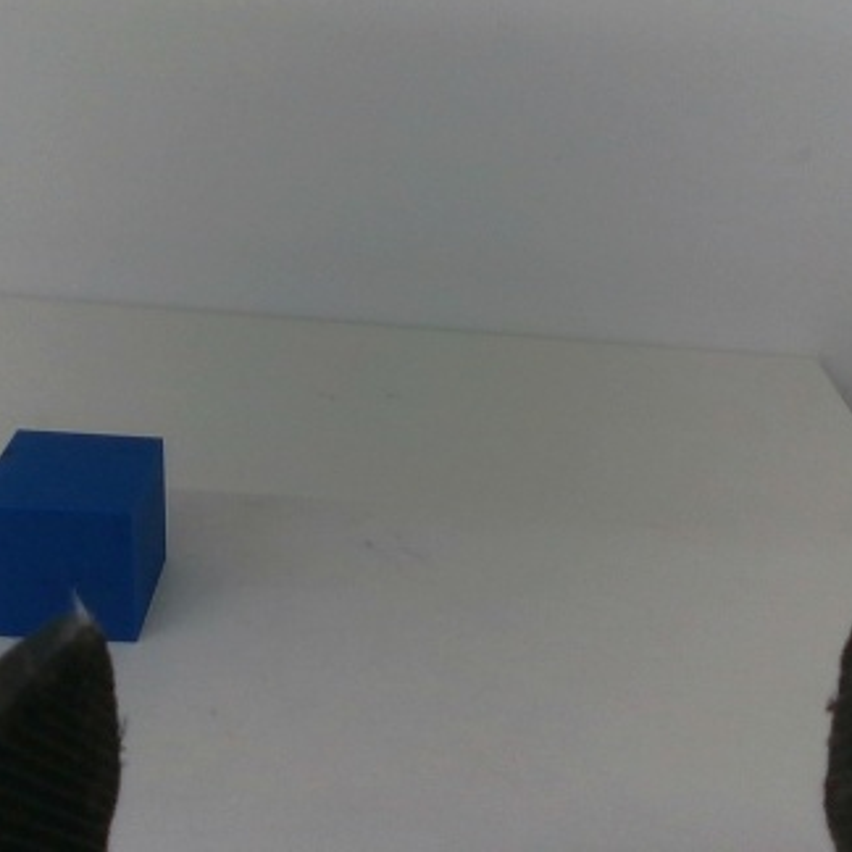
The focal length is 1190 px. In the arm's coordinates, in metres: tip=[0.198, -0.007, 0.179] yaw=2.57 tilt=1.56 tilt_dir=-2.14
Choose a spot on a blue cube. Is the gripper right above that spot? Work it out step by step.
Blue cube: at (69, 500)
Spot straight below the gripper: below the picture
Error right in the picture ≈ -0.110 m
Error up in the picture ≈ 0.234 m
Picture right, in the arm's axes = (cos(yaw), sin(yaw)) = (cos(2.57), sin(2.57)) = (-0.841, 0.541)
Picture up, in the arm's axes = (-sin(yaw), cos(yaw)) = (-0.541, -0.841)
Move = error right * picture right + error up * picture up = -0.110 * (-0.841, 0.541) + 0.234 * (-0.541, -0.841) = (-0.034, -0.256) m
New position = tip + move = (0.198, -0.007) + (-0.034, -0.256) = (0.164, -0.263) m
Length of the move = sqrt((-0.034)^2 + (-0.256)^2) = 0.258 m
Lined up (within 0.02 m)? 0.258 >= 0.02, so no
